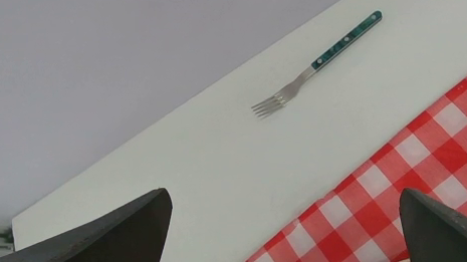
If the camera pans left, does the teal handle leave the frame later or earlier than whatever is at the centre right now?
Earlier.
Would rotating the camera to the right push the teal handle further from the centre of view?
No.
